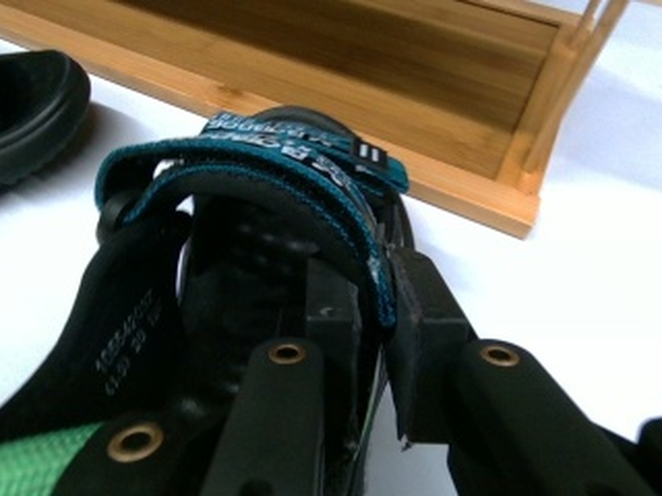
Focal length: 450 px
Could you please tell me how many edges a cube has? Twelve edges
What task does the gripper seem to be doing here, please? Handling a sandal's strap
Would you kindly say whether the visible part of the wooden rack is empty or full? The visible part of the wooden rack is empty.
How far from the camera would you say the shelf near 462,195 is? ~199 mm
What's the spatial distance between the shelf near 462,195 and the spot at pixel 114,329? ~155 mm
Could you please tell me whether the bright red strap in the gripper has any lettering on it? The strap is actually teal and black rather than red, and it does have pale lettering on it.
